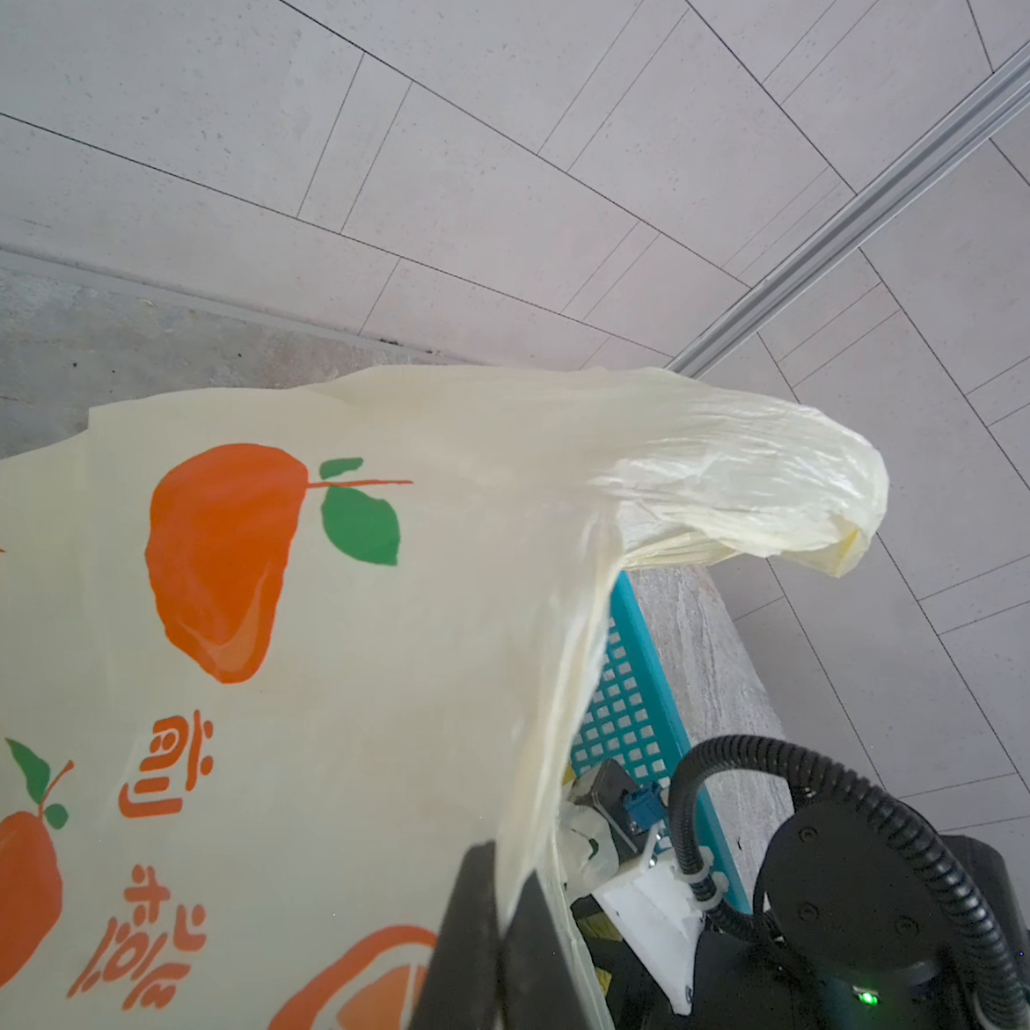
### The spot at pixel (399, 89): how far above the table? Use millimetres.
171 mm

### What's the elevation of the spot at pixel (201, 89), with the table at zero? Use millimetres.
113 mm

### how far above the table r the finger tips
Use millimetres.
253 mm

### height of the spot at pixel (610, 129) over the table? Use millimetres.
227 mm

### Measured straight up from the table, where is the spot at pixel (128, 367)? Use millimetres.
0 mm

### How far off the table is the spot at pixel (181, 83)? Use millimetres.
112 mm

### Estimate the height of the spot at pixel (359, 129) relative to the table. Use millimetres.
137 mm

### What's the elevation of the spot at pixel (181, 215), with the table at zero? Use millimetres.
31 mm

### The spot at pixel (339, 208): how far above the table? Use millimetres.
80 mm

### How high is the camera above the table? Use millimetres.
339 mm

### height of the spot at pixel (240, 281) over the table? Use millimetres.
0 mm

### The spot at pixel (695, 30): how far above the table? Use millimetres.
307 mm

